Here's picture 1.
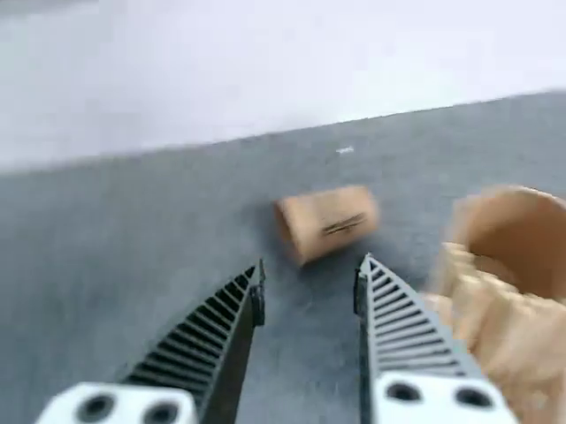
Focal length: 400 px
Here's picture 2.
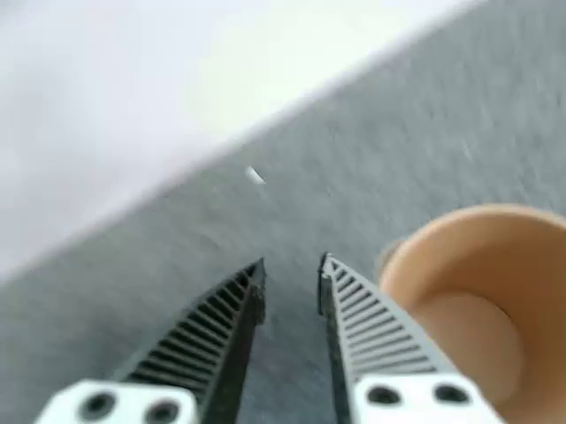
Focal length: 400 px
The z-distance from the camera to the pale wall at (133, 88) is 12.6 inches.
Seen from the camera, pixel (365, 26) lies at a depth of 14.8 inches.
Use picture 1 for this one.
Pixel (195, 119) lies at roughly 19.0 inches from the camera.
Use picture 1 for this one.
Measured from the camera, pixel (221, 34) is 15.6 inches away.
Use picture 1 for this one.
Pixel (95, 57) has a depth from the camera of 15.8 inches.
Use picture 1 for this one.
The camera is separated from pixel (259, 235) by 17.0 inches.
